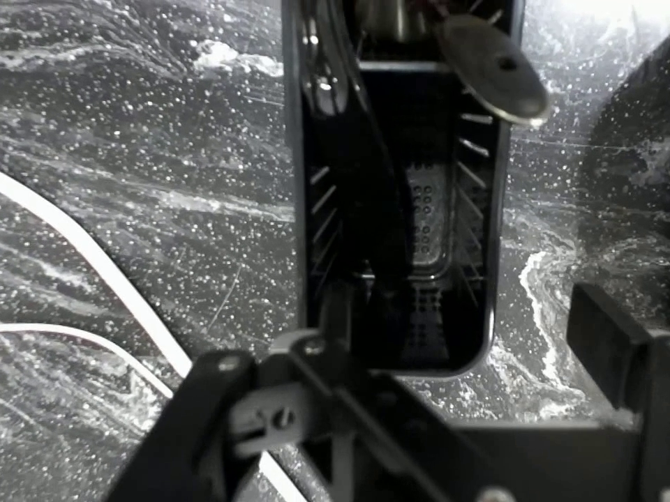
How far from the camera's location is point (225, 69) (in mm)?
260

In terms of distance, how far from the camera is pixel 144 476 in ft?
0.273

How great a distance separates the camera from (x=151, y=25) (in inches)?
10.19

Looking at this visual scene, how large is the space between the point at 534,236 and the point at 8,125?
0.285m

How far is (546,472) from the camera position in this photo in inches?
3.25

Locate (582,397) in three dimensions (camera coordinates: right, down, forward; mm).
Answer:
(141, 84, 284)

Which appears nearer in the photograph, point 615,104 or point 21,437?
point 615,104

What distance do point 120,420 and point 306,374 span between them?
27.0 cm

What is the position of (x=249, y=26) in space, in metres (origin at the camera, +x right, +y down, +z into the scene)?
(-0.041, -0.109, 0.252)

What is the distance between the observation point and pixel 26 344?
325 mm

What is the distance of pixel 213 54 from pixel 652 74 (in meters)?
0.211

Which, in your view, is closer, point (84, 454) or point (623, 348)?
point (623, 348)

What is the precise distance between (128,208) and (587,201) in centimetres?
24.4

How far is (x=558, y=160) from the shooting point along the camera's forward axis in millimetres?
249

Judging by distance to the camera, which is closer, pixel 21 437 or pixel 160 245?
pixel 160 245

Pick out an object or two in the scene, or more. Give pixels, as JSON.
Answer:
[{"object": "metal handle", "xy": [496, 66]}]

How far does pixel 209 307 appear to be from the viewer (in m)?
0.300

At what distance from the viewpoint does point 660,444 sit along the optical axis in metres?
0.078
